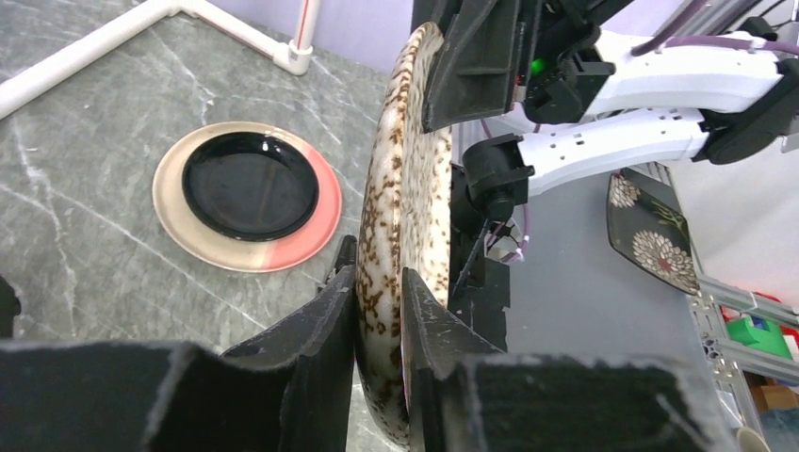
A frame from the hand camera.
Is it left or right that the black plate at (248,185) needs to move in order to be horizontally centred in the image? Right.
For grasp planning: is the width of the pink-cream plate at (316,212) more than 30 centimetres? Nope.
